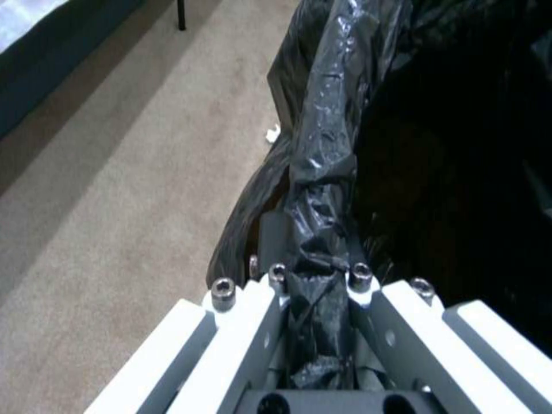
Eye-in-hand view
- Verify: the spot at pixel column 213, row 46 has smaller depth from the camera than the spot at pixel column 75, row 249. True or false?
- False.
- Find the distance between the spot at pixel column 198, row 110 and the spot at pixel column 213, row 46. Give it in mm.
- 271 mm
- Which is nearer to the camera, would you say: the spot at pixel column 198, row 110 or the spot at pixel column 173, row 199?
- It looks like the spot at pixel column 173, row 199 is nearer.
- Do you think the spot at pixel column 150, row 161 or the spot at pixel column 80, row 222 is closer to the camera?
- The spot at pixel column 80, row 222 is closer.
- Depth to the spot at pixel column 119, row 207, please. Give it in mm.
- It's 661 mm away.
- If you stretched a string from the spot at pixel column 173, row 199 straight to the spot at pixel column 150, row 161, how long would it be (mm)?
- approx 112 mm
